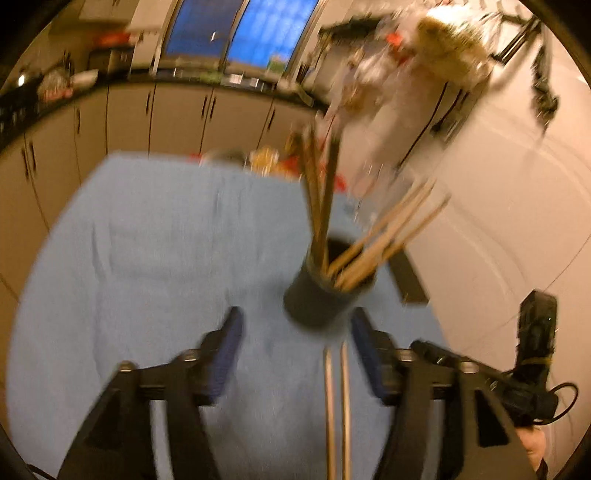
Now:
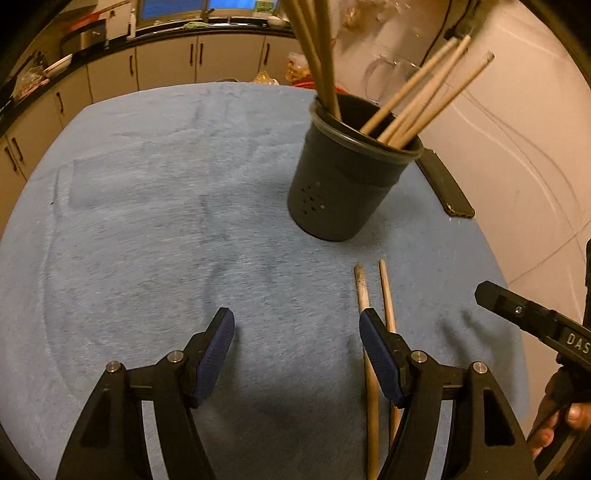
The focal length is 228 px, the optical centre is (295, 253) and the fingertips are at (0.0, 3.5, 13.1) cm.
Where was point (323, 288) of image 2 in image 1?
[302, 362]
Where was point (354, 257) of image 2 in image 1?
[324, 342]
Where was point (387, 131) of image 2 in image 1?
[354, 267]
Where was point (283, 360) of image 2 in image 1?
[272, 411]
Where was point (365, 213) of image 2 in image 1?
[334, 316]
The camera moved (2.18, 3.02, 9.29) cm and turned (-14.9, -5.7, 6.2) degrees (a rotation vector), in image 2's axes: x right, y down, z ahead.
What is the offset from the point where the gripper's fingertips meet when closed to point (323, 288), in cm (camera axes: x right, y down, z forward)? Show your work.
Same point in image 1: (302, 362)
Lens distortion: small
With the camera's turn undone = (302, 362) rotated by (14.9, 5.7, -6.2) degrees = (331, 294)
Disparity in x = 331 − 323 = 8 px, too small to triangulate
Estimated depth ≈ 16.4 cm
Right of the camera = (x − centre x) × depth / focal length = (323 − 295) × 16.4 / 228 = 2.0 cm
Down from the camera = (y − centre y) × depth / focal length = (288 − 253) × 16.4 / 228 = 2.5 cm
From the fingertips = (right, down, depth) − fingertips = (2.0, 2.5, 16.4) − (0.0, 3.5, 13.1) = (2.0, -1.0, 3.3) cm
Is that point where the fingertips would close? no
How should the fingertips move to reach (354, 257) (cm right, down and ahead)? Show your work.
Same point in image 1: (324, 342)
Lens distortion: too large to triangulate
Estimated depth ≈ 18.5 cm
Right of the camera = (x − centre x) × depth / focal length = (354 − 295) × 18.5 / 228 = 4.8 cm
Down from the camera = (y − centre y) × depth / focal length = (257 − 253) × 18.5 / 228 = 0.3 cm
From the fingertips = (right, down, depth) − fingertips = (4.8, 0.3, 18.5) − (0.0, 3.5, 13.1) = (4.8, -3.2, 5.4) cm
Is that point where the fingertips would close? no
